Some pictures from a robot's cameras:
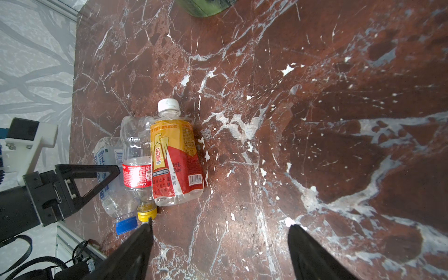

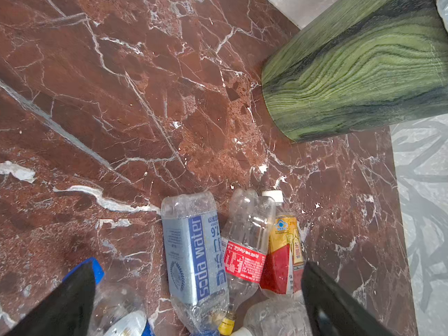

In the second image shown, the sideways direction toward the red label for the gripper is right.
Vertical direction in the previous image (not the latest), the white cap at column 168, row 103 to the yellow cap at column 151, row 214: down.
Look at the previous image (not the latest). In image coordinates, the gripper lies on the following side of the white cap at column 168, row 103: right.
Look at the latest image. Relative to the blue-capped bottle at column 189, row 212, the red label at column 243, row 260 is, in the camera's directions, 6.4 cm to the right, 6.1 cm down and 2.7 cm forward.
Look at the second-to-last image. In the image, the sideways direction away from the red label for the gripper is right.
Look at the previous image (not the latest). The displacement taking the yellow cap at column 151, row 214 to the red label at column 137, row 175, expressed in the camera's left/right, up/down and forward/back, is 0.7 cm to the left, 6.6 cm up and 3.1 cm back.
